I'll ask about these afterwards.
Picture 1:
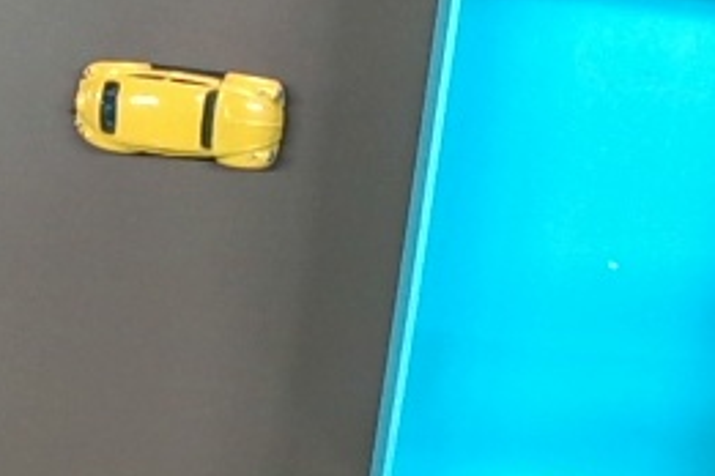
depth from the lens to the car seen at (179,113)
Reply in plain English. Depth: 53.0 cm.
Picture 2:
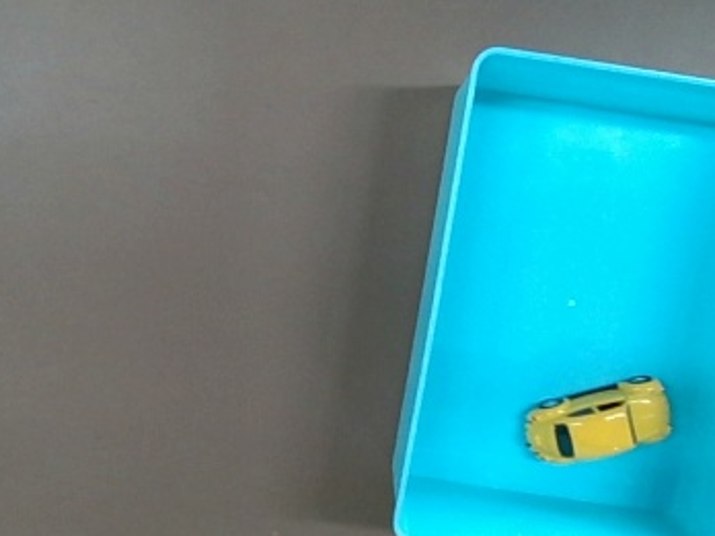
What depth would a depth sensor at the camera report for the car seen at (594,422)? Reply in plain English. 56.8 cm.
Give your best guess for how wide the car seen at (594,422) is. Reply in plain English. Looks like 4.6 cm.
